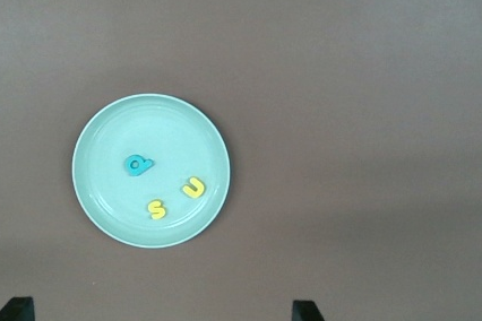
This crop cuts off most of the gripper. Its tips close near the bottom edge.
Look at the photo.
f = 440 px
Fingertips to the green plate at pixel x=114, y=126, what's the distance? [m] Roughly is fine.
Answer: 0.41m
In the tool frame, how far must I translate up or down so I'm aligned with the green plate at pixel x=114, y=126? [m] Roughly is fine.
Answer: up 0.05m
